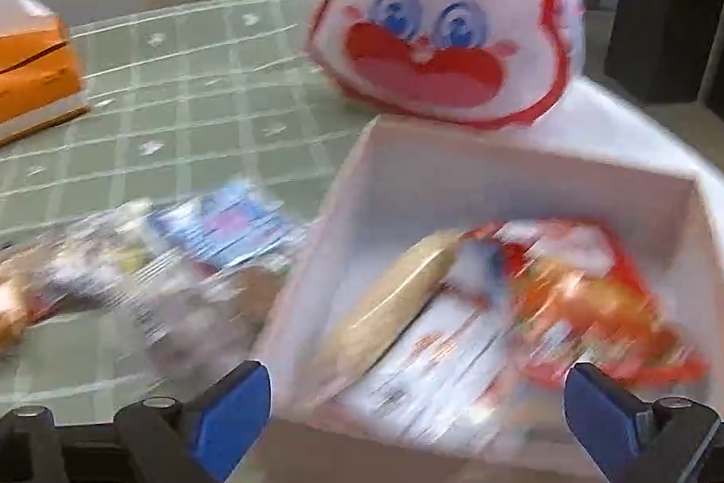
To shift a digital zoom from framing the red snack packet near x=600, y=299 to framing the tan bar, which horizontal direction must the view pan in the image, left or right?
left
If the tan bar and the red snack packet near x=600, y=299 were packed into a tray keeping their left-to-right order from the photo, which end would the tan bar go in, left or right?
left
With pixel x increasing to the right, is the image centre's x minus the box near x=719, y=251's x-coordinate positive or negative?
negative
